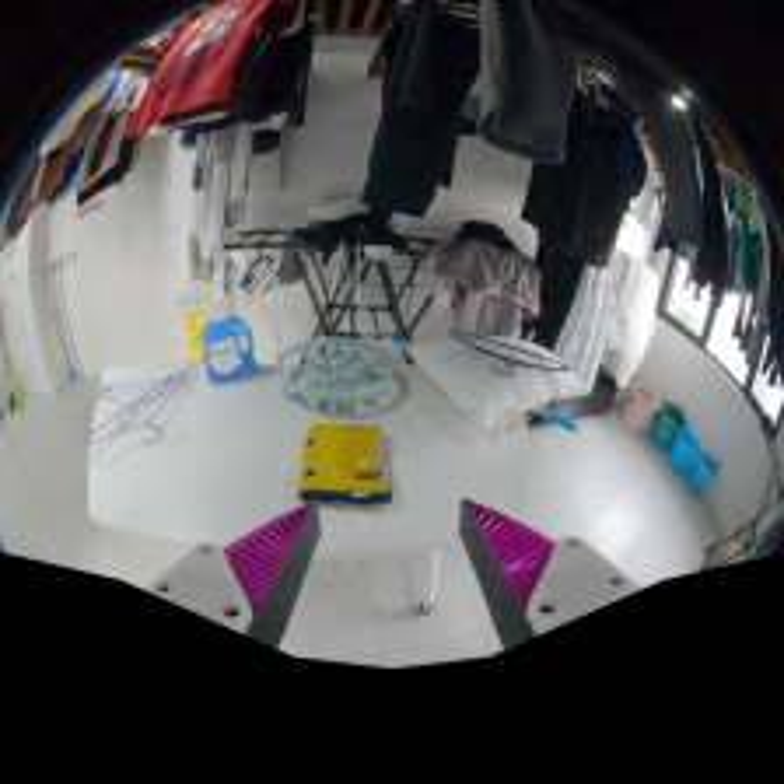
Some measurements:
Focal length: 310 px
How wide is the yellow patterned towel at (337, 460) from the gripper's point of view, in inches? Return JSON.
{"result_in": 5.9}

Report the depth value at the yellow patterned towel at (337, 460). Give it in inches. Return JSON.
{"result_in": 22.6}

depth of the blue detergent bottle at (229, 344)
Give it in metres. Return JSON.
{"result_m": 0.728}

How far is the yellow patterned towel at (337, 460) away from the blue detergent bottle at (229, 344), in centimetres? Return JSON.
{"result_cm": 44.4}

